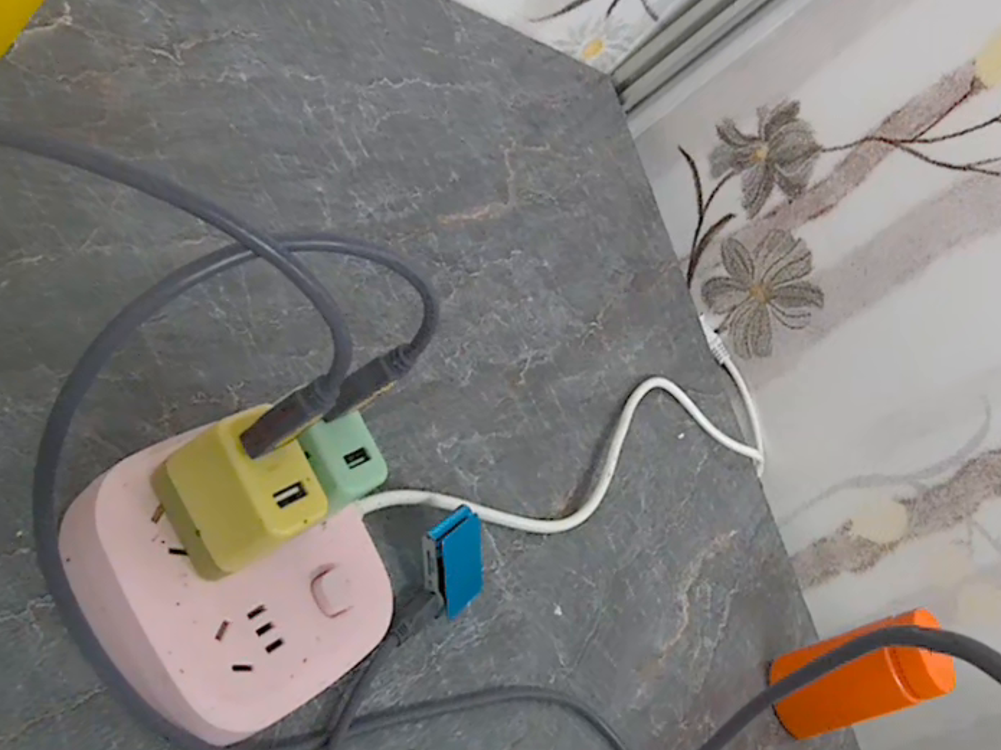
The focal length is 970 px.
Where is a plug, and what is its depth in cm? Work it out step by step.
Position in the image: (236, 501)
Edges: (172, 526), (304, 452)
Size in pixels = sqrt((304 - 172)^2 + (526 - 452)^2) = 151 px
Physical size ≈ 4.9 cm
Distance = focal length * physical size / size in pixels = 970 * 4.9 / 151 = 31.5 cm
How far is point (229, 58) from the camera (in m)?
0.468
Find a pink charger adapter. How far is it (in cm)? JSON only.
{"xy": [228, 651], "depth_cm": 31.9}
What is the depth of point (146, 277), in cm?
38.3
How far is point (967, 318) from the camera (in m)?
0.748
